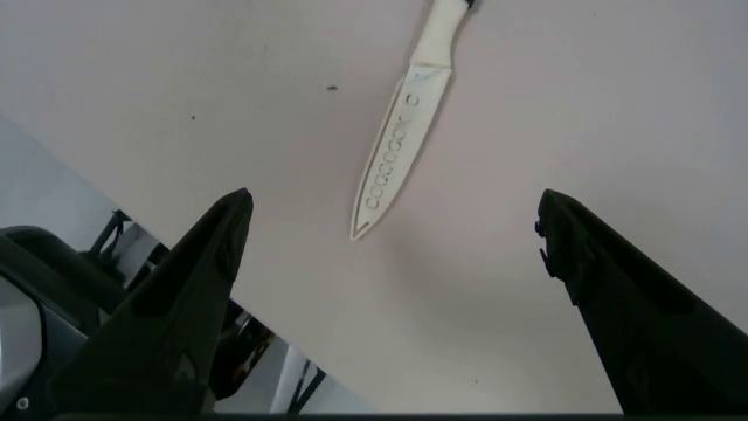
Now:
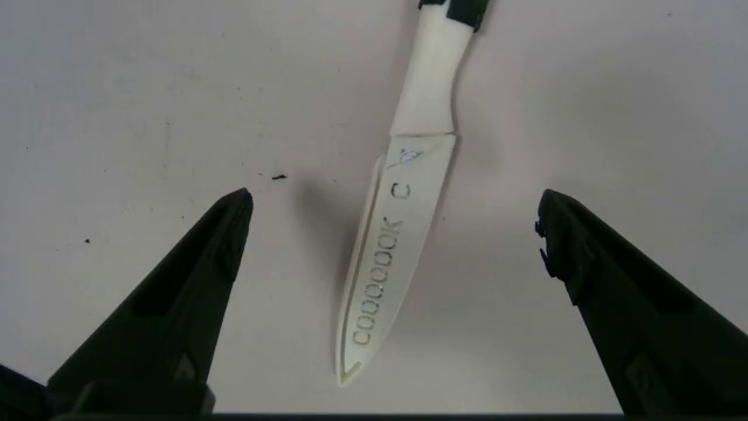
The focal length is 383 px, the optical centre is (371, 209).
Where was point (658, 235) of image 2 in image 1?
[578, 139]
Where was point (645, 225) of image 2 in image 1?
[570, 131]
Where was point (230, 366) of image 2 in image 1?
[274, 219]
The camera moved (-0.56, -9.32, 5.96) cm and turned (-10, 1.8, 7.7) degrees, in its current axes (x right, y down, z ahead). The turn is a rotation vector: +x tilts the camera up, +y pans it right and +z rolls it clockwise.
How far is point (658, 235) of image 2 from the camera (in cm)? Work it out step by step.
Same point in image 1: (578, 139)
Lens distortion: small
With the camera's turn undone = (578, 139) rotated by (10, -1.8, -7.7) degrees = (557, 41)
Parallax in y = 41 − 235 = -194 px
Pixels from centre = 41 − 209 = -168 px
Depth = (focal length × move down − pixels from centre × move ahead) / parallax = (383 × (-9.32) − (-168) × 5.96) / (-194) = (-3569.56 − (-1001.28)) / (-194) = -2568.28 / (-194) = 13.2 cm
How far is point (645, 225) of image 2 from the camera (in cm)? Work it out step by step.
Same point in image 1: (570, 131)
Lens distortion: small
With the camera's turn undone = (570, 131) rotated by (10, -1.8, -7.7) degrees = (549, 33)
Parallax in y = 33 − 225 = -192 px
Pixels from centre = 33 − 209 = -176 px
Depth = (focal length × move down − pixels from centre × move ahead) / parallax = (383 × (-9.32) − (-176) × 5.96) / (-192) = (-3569.56 − (-1048.96)) / (-192) = -2520.6 / (-192) = 13.1 cm
